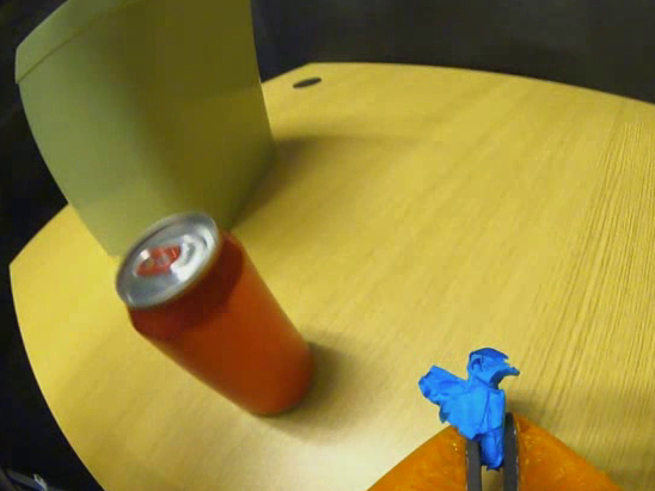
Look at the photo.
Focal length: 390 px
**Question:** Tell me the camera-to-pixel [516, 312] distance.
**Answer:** Looks like 207 mm.

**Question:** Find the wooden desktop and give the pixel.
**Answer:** [634, 210]

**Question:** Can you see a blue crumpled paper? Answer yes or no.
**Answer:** yes

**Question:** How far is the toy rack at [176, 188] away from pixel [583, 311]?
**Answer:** There isn't a toy rack in this view.

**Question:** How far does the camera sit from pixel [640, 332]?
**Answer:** Around 164 mm.

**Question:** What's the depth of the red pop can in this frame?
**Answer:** 152 mm from the camera.

